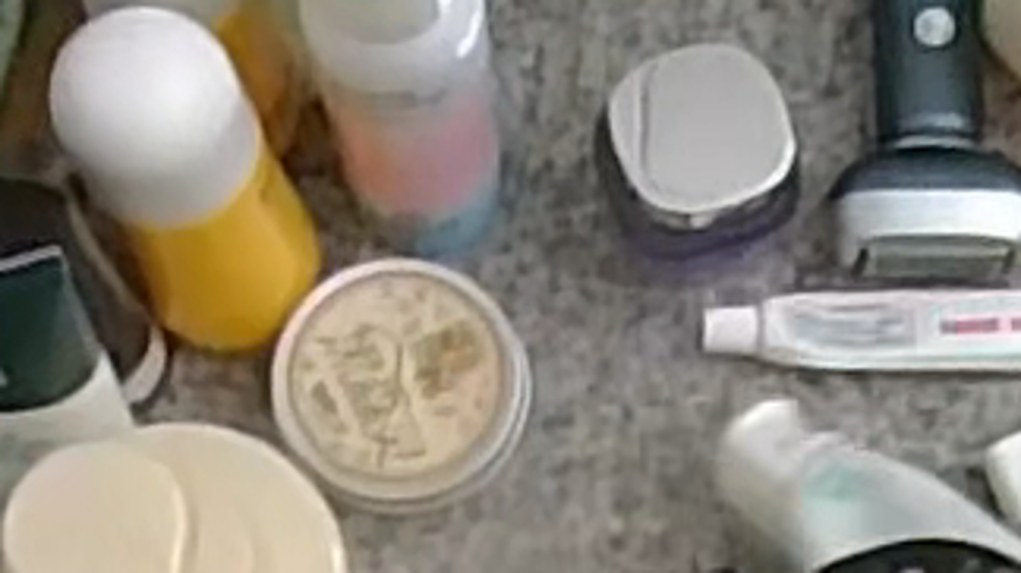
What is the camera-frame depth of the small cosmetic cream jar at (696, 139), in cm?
59.6
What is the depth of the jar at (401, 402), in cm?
59.6
